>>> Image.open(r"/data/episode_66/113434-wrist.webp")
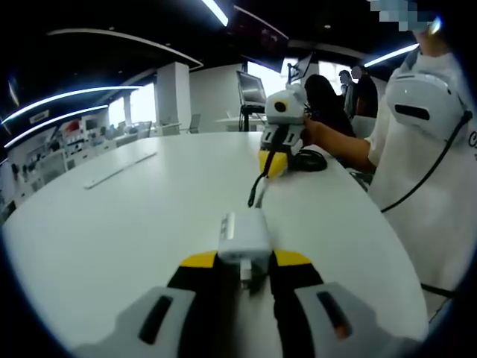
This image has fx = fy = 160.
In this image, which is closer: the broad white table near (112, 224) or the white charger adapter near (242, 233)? the white charger adapter
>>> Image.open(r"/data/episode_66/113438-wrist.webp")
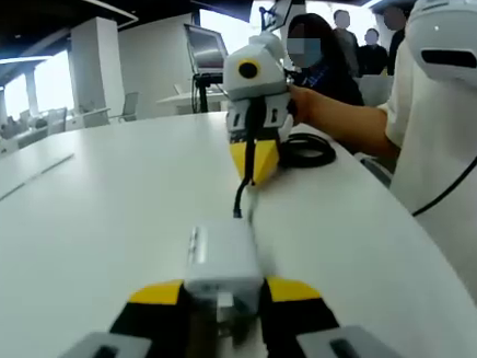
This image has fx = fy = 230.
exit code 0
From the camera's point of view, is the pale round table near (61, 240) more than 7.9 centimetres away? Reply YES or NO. YES
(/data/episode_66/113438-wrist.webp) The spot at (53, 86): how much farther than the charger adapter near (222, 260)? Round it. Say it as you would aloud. three hundred eighty-eight centimetres
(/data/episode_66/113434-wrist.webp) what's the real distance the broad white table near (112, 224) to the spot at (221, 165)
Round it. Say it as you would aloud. twenty-five centimetres
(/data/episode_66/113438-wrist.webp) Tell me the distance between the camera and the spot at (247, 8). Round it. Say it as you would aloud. ninety-seven centimetres
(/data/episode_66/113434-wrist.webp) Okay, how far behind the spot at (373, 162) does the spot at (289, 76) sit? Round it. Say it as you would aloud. one hundred sixteen centimetres
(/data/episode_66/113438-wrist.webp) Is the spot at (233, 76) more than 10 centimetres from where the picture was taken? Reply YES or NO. YES
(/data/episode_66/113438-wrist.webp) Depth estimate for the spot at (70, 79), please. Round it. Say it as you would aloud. three hundred eighty-seven centimetres
